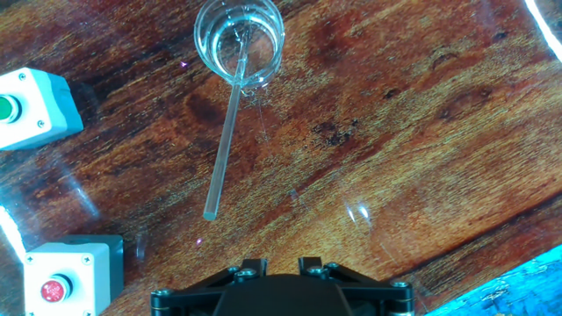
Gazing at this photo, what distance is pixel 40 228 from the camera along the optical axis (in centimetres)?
50.2

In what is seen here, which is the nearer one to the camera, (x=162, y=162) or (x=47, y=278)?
(x=47, y=278)

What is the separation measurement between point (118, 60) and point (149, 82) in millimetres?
45

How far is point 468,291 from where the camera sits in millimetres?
514

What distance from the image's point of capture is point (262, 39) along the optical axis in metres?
0.47

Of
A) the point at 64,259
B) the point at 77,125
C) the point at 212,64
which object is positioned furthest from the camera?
the point at 77,125

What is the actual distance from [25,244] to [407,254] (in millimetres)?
486

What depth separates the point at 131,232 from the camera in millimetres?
504

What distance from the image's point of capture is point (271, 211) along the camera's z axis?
0.50m

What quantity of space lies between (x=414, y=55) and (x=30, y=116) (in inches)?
17.36

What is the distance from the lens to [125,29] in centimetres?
48.5

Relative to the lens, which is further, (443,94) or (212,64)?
(443,94)

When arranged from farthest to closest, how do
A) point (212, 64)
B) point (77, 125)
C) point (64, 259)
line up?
point (77, 125) → point (64, 259) → point (212, 64)

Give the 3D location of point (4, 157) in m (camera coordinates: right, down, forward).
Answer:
(-0.349, -0.008, 0.495)

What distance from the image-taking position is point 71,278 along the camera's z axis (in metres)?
0.42

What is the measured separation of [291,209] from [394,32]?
0.25m

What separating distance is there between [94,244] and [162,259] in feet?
0.28

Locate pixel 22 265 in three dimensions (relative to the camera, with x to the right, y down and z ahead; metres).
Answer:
(-0.334, 0.130, 0.506)

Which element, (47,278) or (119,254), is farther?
(119,254)

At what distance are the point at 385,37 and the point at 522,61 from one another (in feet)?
0.56

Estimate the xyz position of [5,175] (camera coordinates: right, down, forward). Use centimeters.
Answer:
(-34.9, 1.5, 49.7)

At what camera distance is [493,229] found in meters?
0.51

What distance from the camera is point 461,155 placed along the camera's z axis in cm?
50.1
